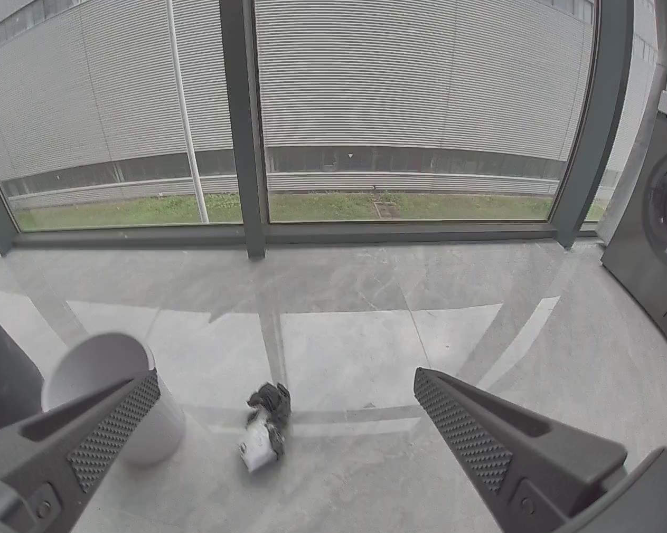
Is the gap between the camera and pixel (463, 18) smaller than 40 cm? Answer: No
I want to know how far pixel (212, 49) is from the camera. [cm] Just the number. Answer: 64.7
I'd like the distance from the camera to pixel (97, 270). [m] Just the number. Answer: 0.854
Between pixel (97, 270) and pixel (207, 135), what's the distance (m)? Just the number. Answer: 0.719
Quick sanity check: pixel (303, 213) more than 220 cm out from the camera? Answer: No
